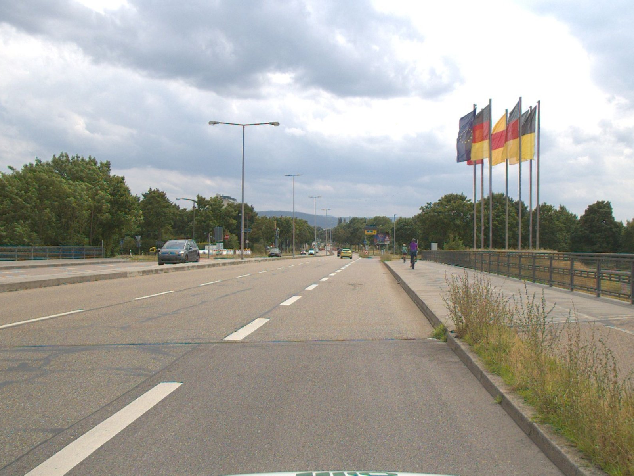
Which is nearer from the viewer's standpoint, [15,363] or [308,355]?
[15,363]

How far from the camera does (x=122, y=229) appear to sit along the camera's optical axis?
6478 cm

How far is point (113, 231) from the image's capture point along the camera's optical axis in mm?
68863

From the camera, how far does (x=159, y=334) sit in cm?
1019

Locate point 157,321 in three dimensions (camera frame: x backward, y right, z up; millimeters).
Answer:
(-11741, -2924, -1464)

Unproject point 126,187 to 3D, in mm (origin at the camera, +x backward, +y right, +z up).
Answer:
(-63614, -18922, 4753)

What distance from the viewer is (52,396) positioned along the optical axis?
6.19 meters

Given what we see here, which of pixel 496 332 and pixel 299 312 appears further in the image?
pixel 299 312

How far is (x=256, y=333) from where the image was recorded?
10.7m

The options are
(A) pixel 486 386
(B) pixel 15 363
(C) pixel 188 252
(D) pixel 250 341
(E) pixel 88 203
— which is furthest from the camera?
(E) pixel 88 203

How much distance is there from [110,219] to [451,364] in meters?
58.5

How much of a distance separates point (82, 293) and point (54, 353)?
31.1ft

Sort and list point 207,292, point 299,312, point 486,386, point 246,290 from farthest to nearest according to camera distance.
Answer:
point 246,290, point 207,292, point 299,312, point 486,386

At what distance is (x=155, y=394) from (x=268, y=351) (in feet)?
8.84

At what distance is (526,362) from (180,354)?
4.34 m

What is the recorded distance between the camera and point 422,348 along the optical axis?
9.59 meters

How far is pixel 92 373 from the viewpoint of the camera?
23.3 feet

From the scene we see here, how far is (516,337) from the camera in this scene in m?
8.55

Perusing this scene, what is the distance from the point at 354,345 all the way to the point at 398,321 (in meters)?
3.33

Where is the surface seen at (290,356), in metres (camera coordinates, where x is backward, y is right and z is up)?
(-8.57, -0.35, -1.51)

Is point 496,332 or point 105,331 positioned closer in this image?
point 496,332

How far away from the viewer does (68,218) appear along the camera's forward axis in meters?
61.8

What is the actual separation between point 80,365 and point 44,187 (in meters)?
50.4
